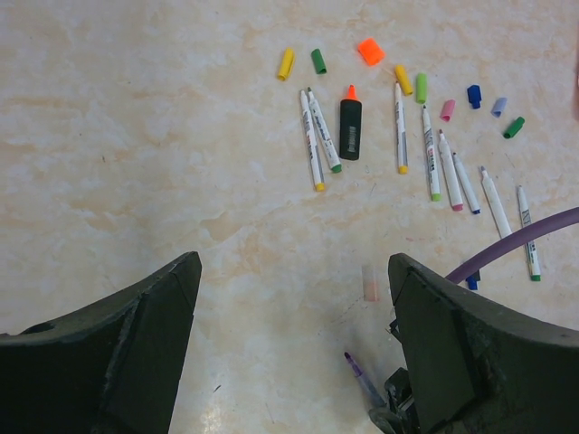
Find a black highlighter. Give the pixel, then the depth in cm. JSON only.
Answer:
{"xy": [349, 127], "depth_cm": 42.2}

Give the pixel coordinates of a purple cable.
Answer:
(515, 240)

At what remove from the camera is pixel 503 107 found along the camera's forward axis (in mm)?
506

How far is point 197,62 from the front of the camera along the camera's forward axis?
1.335 ft

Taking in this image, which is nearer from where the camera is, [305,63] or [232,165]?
[232,165]

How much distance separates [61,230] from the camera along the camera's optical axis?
0.328 metres

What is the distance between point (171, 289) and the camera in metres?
0.115

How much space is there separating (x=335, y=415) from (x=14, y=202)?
14.46 inches

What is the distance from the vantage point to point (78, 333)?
0.071m

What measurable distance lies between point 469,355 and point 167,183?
1.108 feet

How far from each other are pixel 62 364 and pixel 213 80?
1.293 feet

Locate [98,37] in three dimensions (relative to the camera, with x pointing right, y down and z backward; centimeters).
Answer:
(-21.5, -19.8, -38.4)

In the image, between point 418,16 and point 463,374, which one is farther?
point 418,16

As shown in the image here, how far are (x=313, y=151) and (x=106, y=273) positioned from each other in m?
0.249

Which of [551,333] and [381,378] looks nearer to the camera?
[551,333]

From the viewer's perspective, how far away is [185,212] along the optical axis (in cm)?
36.2

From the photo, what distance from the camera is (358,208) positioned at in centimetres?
41.4

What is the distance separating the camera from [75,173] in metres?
0.343

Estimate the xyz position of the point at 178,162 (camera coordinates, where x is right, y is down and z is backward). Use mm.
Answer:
(-122, -58, -372)

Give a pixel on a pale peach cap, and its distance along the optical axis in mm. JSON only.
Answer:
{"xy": [370, 281], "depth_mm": 395}
